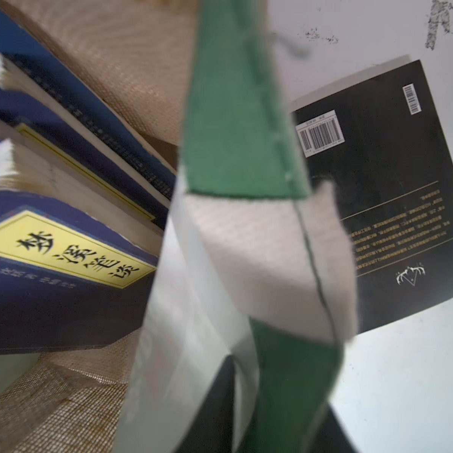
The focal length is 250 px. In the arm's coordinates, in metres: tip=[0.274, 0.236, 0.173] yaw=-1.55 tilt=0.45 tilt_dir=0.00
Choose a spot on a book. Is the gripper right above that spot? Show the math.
Book: pixel (371, 139)
Where the gripper would land: (264, 274)
Error right in the picture ≈ 0.099 m
Error up in the picture ≈ 0.122 m
Picture right, in the arm's axes = (cos(yaw), sin(yaw)) = (cos(-1.55), sin(-1.55)) = (0.021, -1.000)
Picture up, in the arm's axes = (-sin(yaw), cos(yaw)) = (1.000, 0.021)
Move = error right * picture right + error up * picture up = 0.099 * (0.021, -1.000) + 0.122 * (1.000, 0.021) = (0.124, -0.096) m
Target = tip + move = (0.274, 0.236) + (0.124, -0.096) = (0.398, 0.140) m
Length of the move = sqrt(0.124^2 + (-0.096)^2) = 0.157 m
Lined up (within 0.02 m)? 0.157 >= 0.02, so no
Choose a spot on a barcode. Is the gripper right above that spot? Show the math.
Barcode: pixel (409, 90)
Where the gripper would land: (264, 274)
Error right in the picture ≈ 0.133 m
Error up in the picture ≈ 0.164 m
Picture right, in the arm's axes = (cos(yaw), sin(yaw)) = (cos(-1.55), sin(-1.55)) = (0.021, -1.000)
Picture up, in the arm's axes = (-sin(yaw), cos(yaw)) = (1.000, 0.021)
Move = error right * picture right + error up * picture up = 0.133 * (0.021, -1.000) + 0.164 * (1.000, 0.021) = (0.167, -0.130) m
Target = tip + move = (0.274, 0.236) + (0.167, -0.130) = (0.441, 0.106) m
Length of the move = sqrt(0.167^2 + (-0.130)^2) = 0.212 m
Lined up (within 0.02 m)? 0.212 >= 0.02, so no
